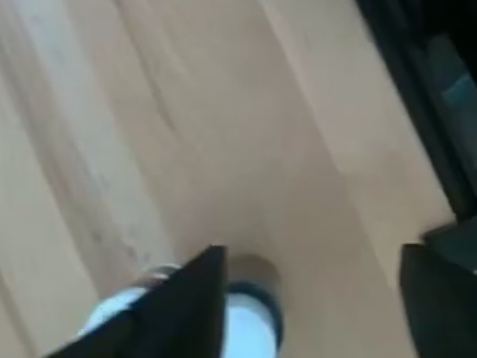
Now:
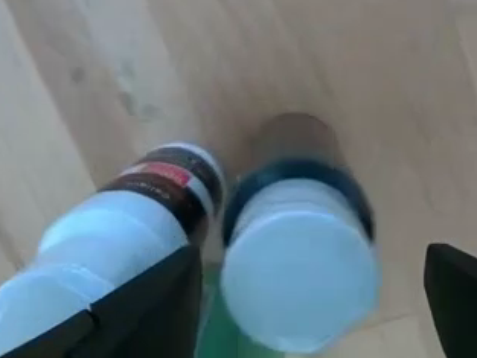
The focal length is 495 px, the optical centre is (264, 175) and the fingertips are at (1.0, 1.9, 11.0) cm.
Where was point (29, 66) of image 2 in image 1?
[64, 232]
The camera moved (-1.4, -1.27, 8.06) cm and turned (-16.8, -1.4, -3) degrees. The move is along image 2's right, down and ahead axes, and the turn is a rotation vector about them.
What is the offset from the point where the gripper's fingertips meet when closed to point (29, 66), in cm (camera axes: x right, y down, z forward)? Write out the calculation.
Same point in image 1: (64, 232)
Lens distortion: small
Without the rotation = (64, 232) rotated by (16.8, 1.4, 3) degrees = (77, 75)
Parallax in x = 77 - 29 = 48 px
Pixels from centre = 77 - 264 = -187 px
Depth = (focal length * move right - pixels from centre * move ahead) / parallax = (495 * (-1.4) - (-187) * 8.06) / 48 = (-693 - (-1507.22)) / 48 = 814.22 / 48 = 17.0 cm
Right of the camera = (x - centre x) * depth / focal length = (29 - 264) * 17.0 / 495 = -8.1 cm
Down from the camera = (y - centre y) * depth / focal length = (66 - 175) * 17.0 / 495 = -3.7 cm
From the fingertips = (right, down, depth) - fingertips = (-8.1, -3.7, 17.0) - (1.0, 1.9, 11.0) = (-9.1, -5.6, 6.0) cm
Between the fingers? no
